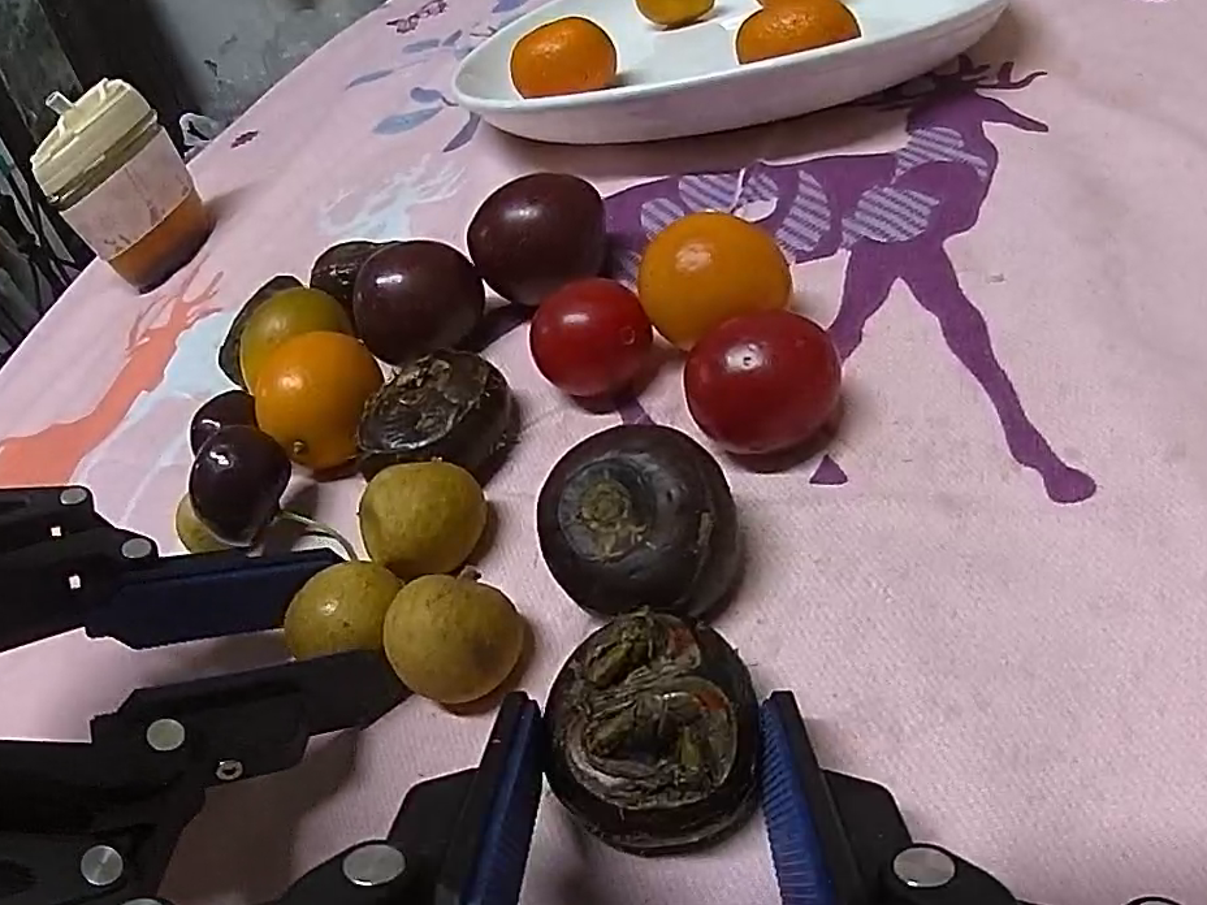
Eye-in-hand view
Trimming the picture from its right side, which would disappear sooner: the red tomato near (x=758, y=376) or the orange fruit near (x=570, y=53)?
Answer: The red tomato.
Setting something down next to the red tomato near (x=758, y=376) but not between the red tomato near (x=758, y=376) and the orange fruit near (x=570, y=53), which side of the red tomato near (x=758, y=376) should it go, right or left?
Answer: Right.
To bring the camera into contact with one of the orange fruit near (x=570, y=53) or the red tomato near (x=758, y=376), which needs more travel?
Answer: The orange fruit.
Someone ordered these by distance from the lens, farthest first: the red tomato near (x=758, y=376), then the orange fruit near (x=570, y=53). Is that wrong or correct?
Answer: Wrong.
